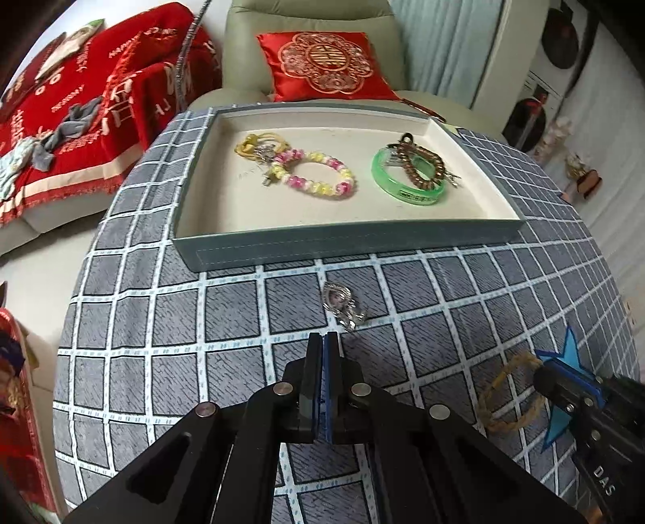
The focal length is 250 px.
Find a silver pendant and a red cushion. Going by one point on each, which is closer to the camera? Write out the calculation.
Silver pendant: pixel (339, 301), depth ≈ 15.2 cm
Red cushion: pixel (310, 66), depth ≈ 56.5 cm
Depths: 15.2 < 56.5
Answer: silver pendant
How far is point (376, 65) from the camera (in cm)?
64.3
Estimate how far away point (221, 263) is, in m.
0.149
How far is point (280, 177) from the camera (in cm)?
19.1
